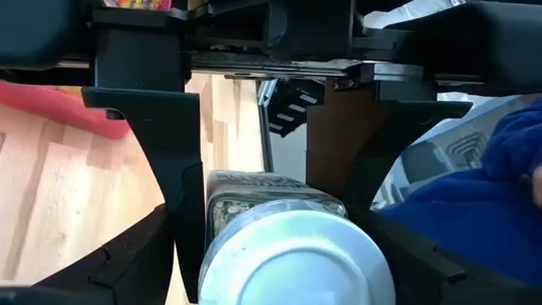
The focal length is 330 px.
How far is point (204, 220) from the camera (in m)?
0.101
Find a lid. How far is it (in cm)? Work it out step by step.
Position in the image: (297, 284)
Endpoints: (202, 269), (389, 269)
Apparent span = 389 - 202 = 187 px
Actual span ≈ 4.2 cm
Depth = focal length * actual span / apparent span = 330 * 4.2 / 187 = 7.4 cm
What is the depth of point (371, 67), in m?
0.097
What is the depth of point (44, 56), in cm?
6.7
